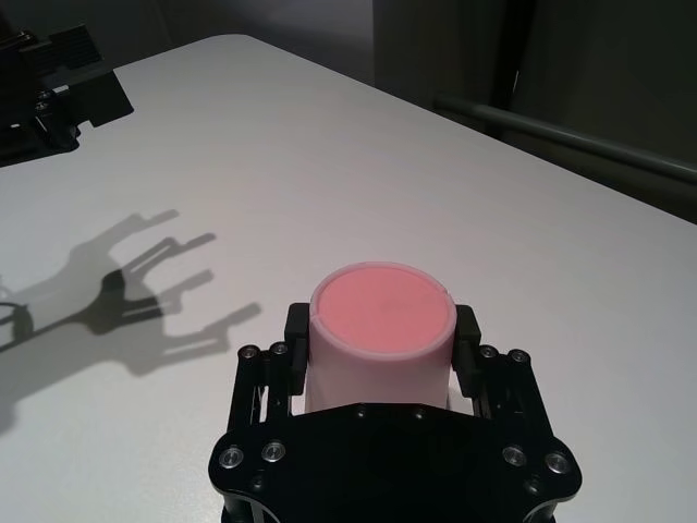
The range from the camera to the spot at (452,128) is 40.9 cm.
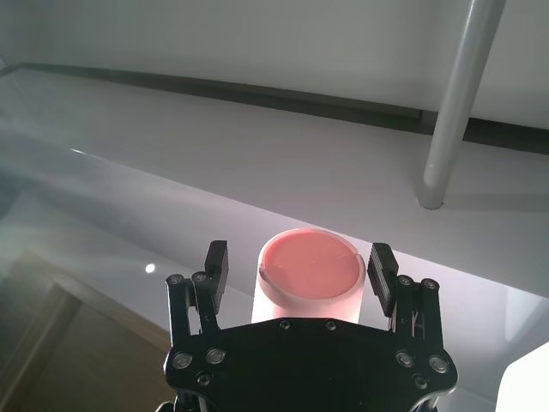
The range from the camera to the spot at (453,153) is 59.5 cm.
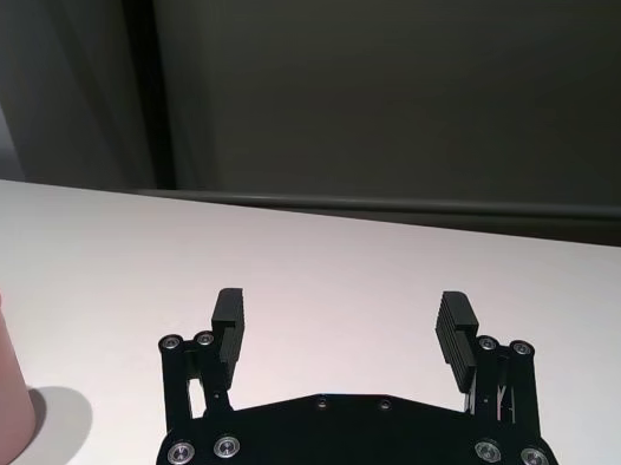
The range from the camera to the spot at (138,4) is 87.6 cm.
